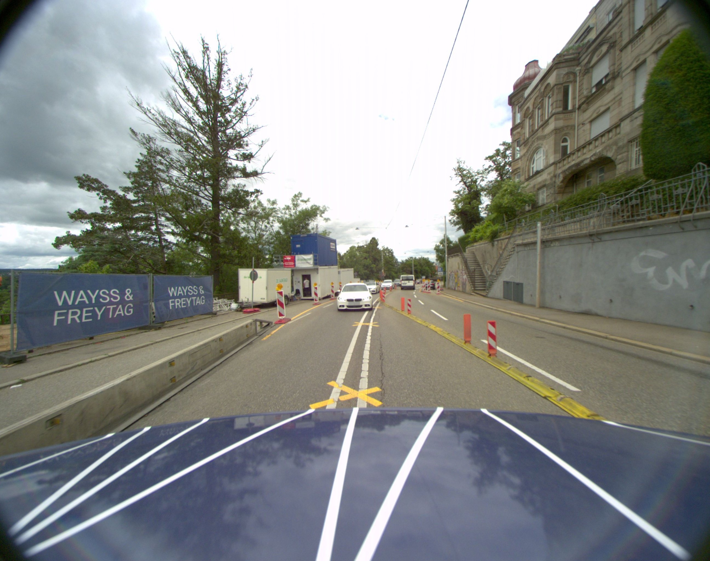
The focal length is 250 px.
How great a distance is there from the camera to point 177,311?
33.1ft

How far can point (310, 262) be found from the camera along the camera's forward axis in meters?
20.4

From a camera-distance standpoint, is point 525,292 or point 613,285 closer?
point 613,285

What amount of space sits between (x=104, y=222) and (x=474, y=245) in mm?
29475

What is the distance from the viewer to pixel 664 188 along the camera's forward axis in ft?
24.0

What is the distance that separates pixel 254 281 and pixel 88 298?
6902 millimetres

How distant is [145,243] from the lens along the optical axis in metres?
15.4

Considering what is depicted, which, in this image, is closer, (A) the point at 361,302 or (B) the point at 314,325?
(B) the point at 314,325

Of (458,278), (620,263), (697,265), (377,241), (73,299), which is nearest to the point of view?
(697,265)

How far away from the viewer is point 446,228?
113 feet

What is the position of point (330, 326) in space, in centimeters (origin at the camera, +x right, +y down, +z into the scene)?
(-98, 162, 932)

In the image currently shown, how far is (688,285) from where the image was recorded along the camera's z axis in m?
6.02

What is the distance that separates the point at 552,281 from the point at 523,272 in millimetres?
2420

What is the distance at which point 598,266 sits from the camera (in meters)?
8.40

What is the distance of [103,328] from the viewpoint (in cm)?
736

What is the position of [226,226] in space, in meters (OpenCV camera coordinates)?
(-8.45, -3.70, 16.21)

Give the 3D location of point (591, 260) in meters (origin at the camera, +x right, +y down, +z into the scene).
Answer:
(8.13, -0.78, 8.62)

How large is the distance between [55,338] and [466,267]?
2540 cm

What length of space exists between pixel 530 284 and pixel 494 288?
4589 mm

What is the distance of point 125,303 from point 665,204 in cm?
1658

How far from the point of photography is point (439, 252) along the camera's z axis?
41462 mm

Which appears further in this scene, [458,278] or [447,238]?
[447,238]

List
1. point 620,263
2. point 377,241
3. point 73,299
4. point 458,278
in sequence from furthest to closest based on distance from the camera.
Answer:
point 377,241 > point 458,278 > point 620,263 > point 73,299
